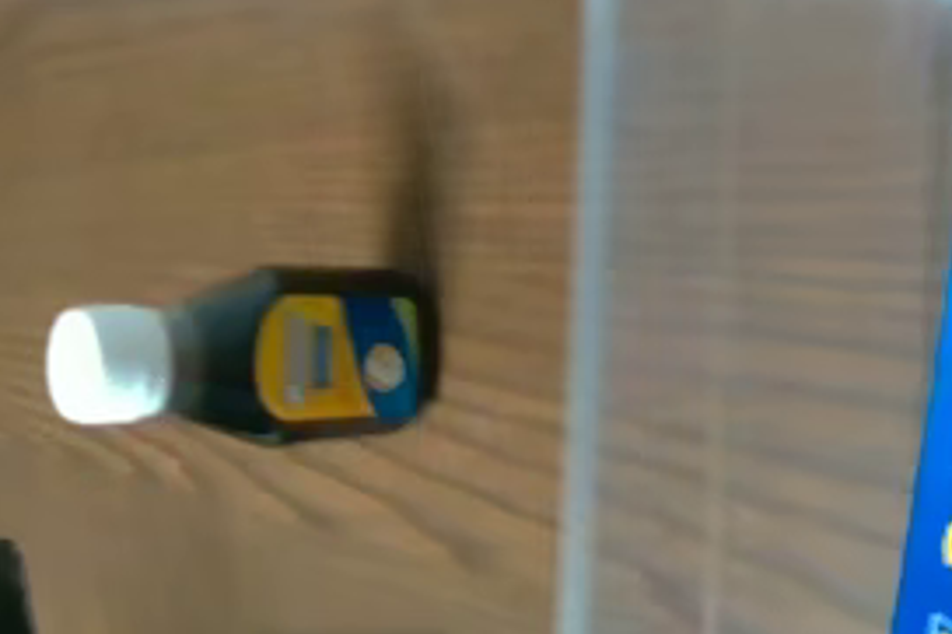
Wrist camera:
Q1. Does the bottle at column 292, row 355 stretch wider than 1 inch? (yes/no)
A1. Yes.

